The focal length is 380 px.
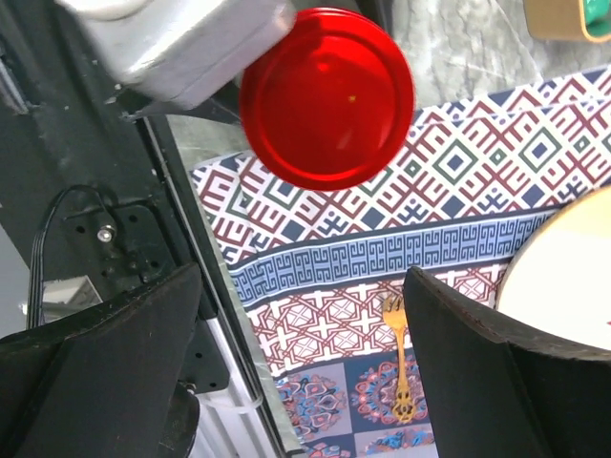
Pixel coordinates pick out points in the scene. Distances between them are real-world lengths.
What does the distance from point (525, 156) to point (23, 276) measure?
15.55 inches

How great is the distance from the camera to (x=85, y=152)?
0.825 ft

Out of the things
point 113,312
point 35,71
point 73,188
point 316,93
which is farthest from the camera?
point 73,188

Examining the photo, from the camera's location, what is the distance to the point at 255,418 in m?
0.395

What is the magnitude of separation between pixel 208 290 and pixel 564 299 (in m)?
0.311

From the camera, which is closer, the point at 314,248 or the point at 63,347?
the point at 63,347

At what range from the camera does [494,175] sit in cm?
27.6

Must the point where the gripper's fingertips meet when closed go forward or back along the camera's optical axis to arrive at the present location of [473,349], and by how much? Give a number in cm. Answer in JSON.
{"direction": "back", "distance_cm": 6.6}

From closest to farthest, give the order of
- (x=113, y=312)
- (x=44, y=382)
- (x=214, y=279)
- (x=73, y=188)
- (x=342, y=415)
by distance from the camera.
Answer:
(x=44, y=382), (x=113, y=312), (x=73, y=188), (x=214, y=279), (x=342, y=415)

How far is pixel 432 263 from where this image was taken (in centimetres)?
31.2

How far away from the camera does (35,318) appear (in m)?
0.233

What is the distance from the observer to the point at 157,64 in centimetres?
7.8

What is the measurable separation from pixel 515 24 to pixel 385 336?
262mm

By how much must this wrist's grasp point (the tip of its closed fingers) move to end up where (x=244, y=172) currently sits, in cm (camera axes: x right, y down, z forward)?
(-4.1, -5.6, 10.8)

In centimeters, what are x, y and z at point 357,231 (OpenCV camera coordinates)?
(3.5, 0.3, 29.3)

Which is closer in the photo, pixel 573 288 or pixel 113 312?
pixel 113 312

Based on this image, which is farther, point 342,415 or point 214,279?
point 342,415

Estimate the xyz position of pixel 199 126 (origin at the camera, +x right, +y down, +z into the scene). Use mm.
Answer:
(-76, -67, 250)

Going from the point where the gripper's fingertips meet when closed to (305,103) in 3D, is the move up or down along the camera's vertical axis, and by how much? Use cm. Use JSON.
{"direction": "up", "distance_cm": 6.3}

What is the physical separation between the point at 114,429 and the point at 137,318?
2.6 cm

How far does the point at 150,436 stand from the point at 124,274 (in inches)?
8.41

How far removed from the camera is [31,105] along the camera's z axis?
23.5 centimetres

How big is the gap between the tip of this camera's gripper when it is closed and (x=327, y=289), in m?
0.173

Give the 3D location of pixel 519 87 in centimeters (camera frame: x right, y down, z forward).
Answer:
(13.8, -9.3, 24.8)

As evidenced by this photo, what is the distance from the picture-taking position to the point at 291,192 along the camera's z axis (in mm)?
274

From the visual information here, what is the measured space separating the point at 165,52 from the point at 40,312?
234 millimetres

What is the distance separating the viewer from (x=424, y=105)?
251 millimetres
